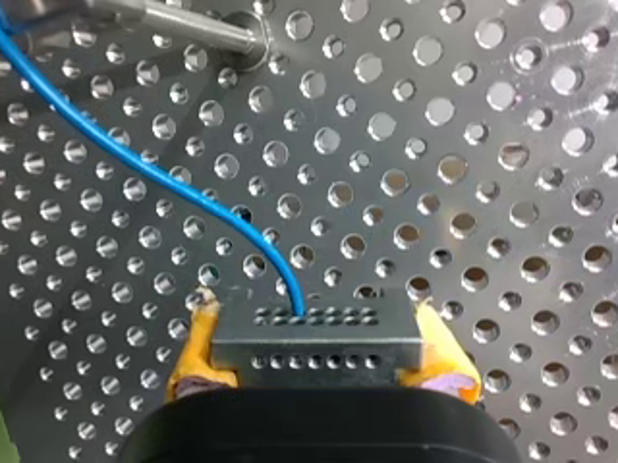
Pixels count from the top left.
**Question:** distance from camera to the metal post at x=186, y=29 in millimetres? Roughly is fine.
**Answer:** about 154 mm

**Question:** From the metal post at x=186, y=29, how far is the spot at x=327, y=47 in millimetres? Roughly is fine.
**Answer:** about 63 mm

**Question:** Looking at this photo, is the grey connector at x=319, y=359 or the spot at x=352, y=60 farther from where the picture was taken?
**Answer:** the spot at x=352, y=60

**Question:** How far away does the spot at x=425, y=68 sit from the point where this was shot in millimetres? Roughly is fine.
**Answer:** about 197 mm

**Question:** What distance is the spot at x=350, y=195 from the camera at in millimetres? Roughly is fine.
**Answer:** about 213 mm

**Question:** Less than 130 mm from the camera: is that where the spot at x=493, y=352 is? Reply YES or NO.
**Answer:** NO

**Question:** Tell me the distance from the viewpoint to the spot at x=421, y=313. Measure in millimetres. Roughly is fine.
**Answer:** about 125 mm

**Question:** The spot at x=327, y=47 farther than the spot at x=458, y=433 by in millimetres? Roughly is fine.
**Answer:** about 126 mm

